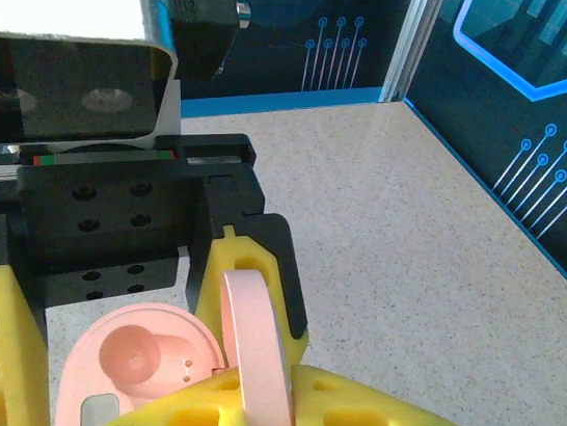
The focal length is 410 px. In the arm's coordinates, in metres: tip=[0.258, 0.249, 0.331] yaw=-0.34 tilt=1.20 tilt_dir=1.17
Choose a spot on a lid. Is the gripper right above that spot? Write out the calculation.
Lid: at (252, 345)
Where the gripper would land: (276, 385)
Offset right in the image ≈ -0.008 m
Offset up in the image ≈ -0.002 m
Image right, in the arm's axes = (cos(yaw), sin(yaw)) = (cos(-0.34), sin(-0.34)) = (0.943, -0.333)
Image up, in the arm's axes = (-sin(yaw), cos(yaw)) = (0.333, 0.943)
Move = offset right * image right + offset up * image up = -0.008 * (0.943, -0.333) + (-0.002) * (0.333, 0.943) = (-0.008, 0.001) m
Goal = tip + move = (0.258, 0.249) + (-0.008, 0.001) = (0.250, 0.250) m
Length of the move = sqrt((-0.008)^2 + 0.001^2) = 0.008 m
Lined up (within 0.02 m)? 0.008 < 0.02, so yes
